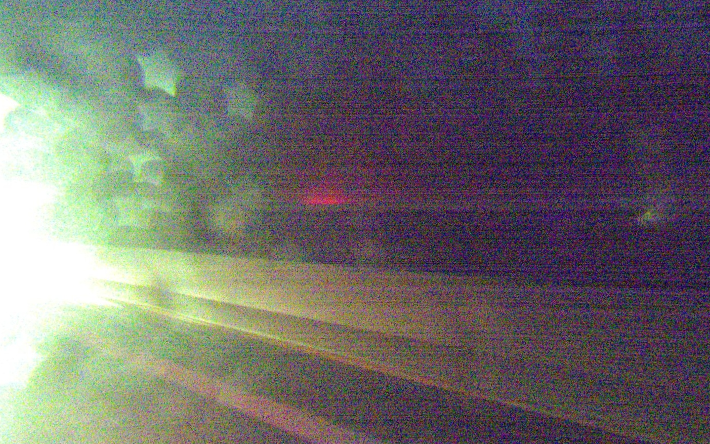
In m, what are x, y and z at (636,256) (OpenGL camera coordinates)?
(2.40, -0.29, -4.14)

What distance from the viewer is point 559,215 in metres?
5.36

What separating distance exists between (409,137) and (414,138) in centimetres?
70

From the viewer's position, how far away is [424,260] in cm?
510

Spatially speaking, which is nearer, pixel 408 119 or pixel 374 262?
pixel 374 262

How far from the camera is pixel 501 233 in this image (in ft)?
17.9

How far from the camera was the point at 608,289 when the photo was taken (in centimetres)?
349

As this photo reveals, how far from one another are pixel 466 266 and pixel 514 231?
0.99 m

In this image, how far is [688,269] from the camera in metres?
3.59

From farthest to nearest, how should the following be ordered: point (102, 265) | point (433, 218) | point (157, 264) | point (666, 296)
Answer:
point (102, 265)
point (157, 264)
point (433, 218)
point (666, 296)

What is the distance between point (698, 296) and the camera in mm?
3111

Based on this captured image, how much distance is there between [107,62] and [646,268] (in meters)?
3.88

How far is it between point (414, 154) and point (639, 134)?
2172 cm

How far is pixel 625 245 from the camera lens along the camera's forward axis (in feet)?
14.4

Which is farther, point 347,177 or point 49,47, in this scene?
point 347,177

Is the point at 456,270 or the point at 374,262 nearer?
the point at 456,270

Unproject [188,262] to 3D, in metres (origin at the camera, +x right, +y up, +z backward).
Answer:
(-2.47, -0.58, -7.75)

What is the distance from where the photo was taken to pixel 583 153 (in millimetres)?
32818

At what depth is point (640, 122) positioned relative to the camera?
21.7 metres

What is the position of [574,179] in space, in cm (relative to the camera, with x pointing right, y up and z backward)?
(1431, 268, -3185)

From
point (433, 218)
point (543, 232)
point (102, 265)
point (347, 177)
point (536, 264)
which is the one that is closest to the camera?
point (536, 264)

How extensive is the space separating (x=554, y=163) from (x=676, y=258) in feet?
102

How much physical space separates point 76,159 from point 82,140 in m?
76.6
